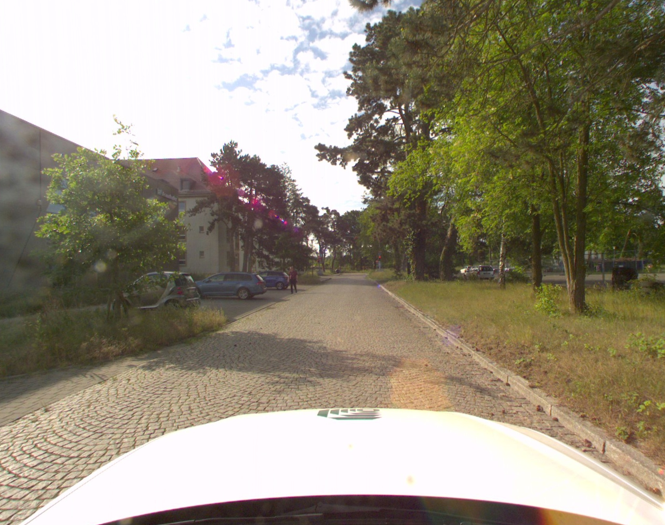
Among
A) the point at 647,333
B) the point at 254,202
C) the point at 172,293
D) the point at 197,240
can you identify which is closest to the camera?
the point at 647,333

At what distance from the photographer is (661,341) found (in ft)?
16.6

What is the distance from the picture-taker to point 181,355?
277 inches

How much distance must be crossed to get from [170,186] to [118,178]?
31442mm

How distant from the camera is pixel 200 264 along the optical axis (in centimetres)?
5329

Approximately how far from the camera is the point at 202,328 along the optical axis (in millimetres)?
10077

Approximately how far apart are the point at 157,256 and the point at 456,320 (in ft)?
27.6

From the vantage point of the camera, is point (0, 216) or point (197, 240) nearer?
point (0, 216)

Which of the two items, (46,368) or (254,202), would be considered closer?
(46,368)

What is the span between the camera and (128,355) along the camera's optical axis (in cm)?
720

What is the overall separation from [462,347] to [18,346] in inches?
309

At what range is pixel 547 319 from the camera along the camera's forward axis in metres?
8.12

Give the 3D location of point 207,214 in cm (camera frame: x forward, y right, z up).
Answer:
(5337, -1725, 654)

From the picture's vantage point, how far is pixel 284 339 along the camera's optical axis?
8443mm

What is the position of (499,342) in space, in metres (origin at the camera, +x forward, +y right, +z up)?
(6.62, 2.94, -1.40)

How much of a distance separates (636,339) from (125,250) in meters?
10.8

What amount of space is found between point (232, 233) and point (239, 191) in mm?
6766

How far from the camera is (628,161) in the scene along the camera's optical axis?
22.9ft

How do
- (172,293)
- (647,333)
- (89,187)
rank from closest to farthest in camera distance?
(647,333) < (89,187) < (172,293)

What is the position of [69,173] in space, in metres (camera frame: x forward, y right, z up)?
(10.14, -6.85, 2.28)

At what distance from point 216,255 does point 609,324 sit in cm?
5084

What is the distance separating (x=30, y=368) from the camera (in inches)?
244

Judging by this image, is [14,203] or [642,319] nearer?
[642,319]
